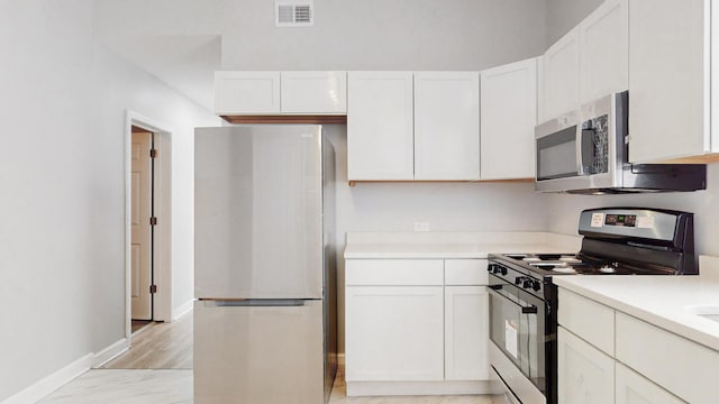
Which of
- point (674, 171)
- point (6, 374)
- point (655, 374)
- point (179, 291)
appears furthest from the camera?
point (179, 291)

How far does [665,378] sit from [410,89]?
7.02ft

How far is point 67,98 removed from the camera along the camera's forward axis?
2990 mm

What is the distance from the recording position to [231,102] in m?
2.92

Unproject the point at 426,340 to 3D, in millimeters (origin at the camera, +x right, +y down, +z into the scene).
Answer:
(393, 816, 2670)

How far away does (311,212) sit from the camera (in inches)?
98.4

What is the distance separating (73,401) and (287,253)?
1.59 metres

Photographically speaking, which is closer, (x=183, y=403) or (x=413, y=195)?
(x=183, y=403)

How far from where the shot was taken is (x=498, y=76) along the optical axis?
2.82m

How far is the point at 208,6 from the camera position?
10.8 ft

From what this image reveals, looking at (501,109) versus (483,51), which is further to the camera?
(483,51)

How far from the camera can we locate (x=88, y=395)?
109 inches

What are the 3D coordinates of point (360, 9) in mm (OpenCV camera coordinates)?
(4, -1405, 3311)

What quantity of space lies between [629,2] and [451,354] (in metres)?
1.97

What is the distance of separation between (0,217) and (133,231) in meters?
2.30

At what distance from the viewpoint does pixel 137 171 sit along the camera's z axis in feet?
15.4

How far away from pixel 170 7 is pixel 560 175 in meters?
2.91

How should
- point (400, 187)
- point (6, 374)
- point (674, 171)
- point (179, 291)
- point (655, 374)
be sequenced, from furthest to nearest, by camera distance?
point (179, 291) → point (400, 187) → point (6, 374) → point (674, 171) → point (655, 374)

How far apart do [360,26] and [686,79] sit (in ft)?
7.58

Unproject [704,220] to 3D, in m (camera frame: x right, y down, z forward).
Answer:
(1.41, 0.08, 1.86)

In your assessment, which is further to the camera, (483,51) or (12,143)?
(483,51)

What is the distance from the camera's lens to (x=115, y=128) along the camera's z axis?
356 centimetres

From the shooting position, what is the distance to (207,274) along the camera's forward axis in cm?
253
